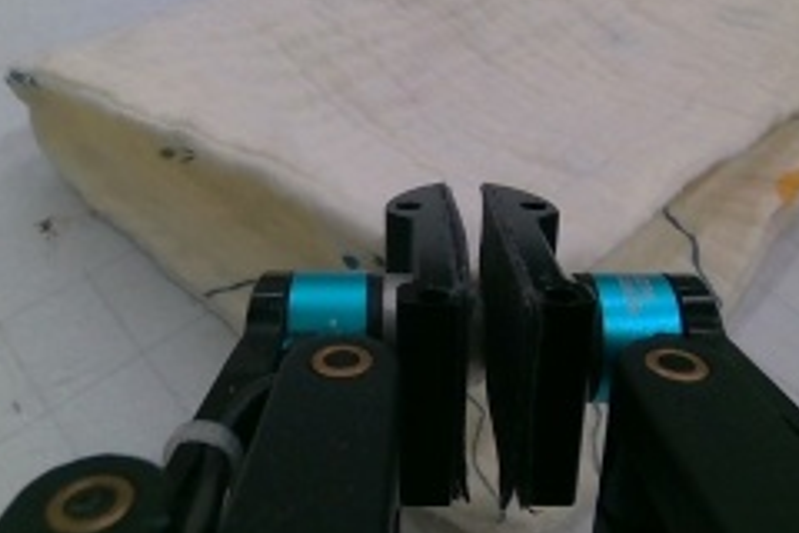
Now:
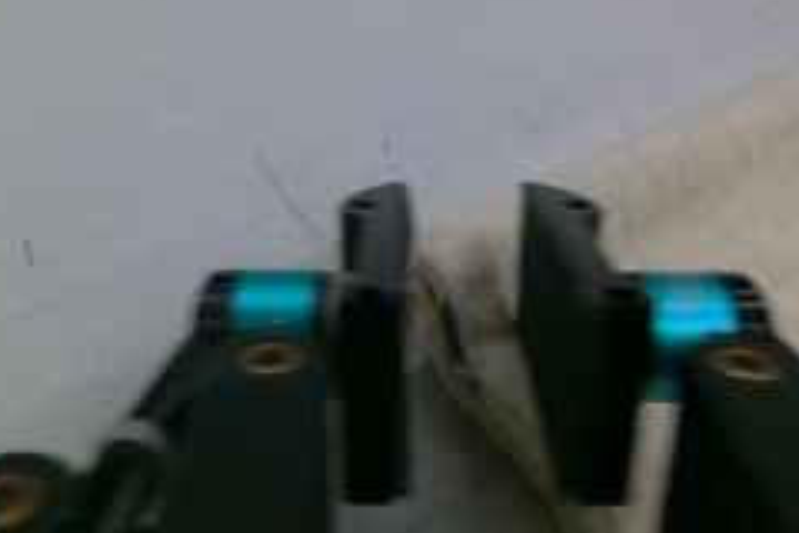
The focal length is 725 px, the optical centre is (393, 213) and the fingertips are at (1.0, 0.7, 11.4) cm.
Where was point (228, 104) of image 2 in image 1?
out of view
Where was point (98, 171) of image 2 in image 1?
out of view
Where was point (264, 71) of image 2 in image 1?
[25, 30]
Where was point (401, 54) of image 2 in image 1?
[127, 12]
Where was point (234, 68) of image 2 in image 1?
[2, 30]
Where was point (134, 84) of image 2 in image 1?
out of view
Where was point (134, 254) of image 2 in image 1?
out of view
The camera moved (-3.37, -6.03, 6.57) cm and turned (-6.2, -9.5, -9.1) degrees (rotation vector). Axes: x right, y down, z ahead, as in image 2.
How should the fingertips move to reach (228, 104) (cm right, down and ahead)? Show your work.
Same point in image 1: out of view, so can't triangulate
Estimated depth ≈ 14.5 cm
Right of the camera = (x − centre x) × depth / focal length = (228 − 393) × 14.5 / 725 = -3.3 cm
Down from the camera = (y − centre y) × depth / focal length = (104 − 213) × 14.5 / 725 = -2.2 cm
Offset = (right, down, depth) − fingertips = (-3.3, -2.2, 14.5) − (1.0, 0.7, 11.4) = (-4.3, -2.9, 3.1) cm
Would closing now pinch that exact spot? no
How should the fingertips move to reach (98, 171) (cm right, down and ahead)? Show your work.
Same point in image 1: out of view, so can't triangulate
Estimated depth ≈ 13.4 cm
Right of the camera = (x − centre x) × depth / focal length = (98 − 393) × 13.4 / 725 = -5.5 cm
Down from the camera = (y − centre y) × depth / focal length = (171 − 213) × 13.4 / 725 = -0.8 cm
Offset = (right, down, depth) − fingertips = (-5.5, -0.8, 13.4) − (1.0, 0.7, 11.4) = (-6.5, -1.5, 2.0) cm
Would closing now pinch that exact spot? no
